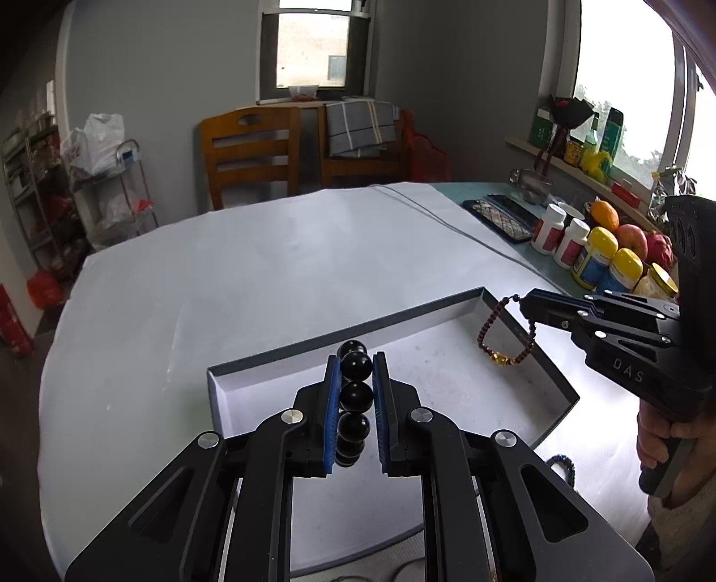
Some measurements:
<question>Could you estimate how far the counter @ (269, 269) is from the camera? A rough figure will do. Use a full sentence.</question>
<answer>Relative to the camera, the counter @ (269, 269) sits at a depth of 35 cm.</answer>
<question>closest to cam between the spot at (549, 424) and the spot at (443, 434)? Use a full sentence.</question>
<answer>Of the spot at (549, 424) and the spot at (443, 434), the lower depth value goes to the spot at (443, 434).</answer>
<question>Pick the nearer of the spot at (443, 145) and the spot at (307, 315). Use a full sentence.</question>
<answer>Of the spot at (307, 315) and the spot at (443, 145), the one nearer the lens is the spot at (307, 315).</answer>
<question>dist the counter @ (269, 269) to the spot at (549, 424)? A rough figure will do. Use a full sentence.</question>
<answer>The straight-line distance between the counter @ (269, 269) and the spot at (549, 424) is 38 cm.</answer>
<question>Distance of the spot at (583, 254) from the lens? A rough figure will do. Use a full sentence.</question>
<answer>The camera is separated from the spot at (583, 254) by 36 cm.</answer>
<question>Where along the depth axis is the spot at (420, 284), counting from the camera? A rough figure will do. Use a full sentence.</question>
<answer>The distance between the lens and the spot at (420, 284) is 35 cm.</answer>
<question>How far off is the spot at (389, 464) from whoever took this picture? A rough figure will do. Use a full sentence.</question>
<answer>Looking through the camera, the spot at (389, 464) is about 6 cm away.</answer>
